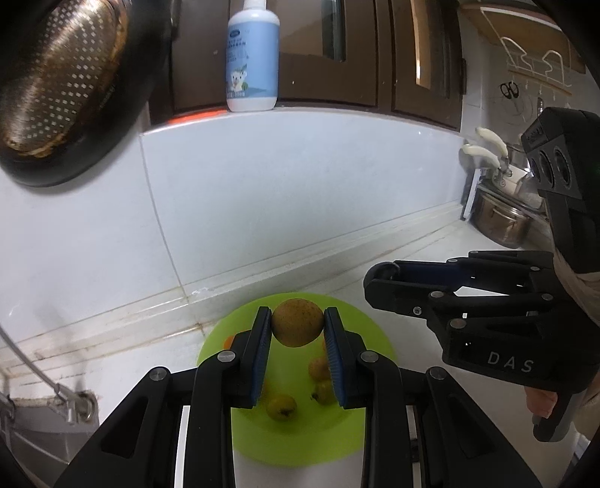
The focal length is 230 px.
Give me the depth of the round brown fruit seen at column 297, row 322. I need it in inches. Digits only.
Answer:
4.1
Tell me which of the surface at column 362, row 325 and the surface at column 455, row 88 is more distant from the lens.
Answer:
surface at column 455, row 88
Give me the range from the camera to the surface at column 349, row 324. I need it in inches. Digits only.
Answer:
10.6
Camera-to-surface at column 114, row 277 range in inches? Digits only.
Answer:
8.1
What is the Euclidean distance between the surface at column 197, row 222 and the round brown fruit seen at column 297, row 322 in inches? Digits only.
Answer:
7.1
More than 20 in between the camera and the surface at column 240, row 166? Answer yes or no.
Answer:
No
In this picture, how far from the camera is the surface at column 174, row 398 in inches? Digits only.
Answer:
2.4
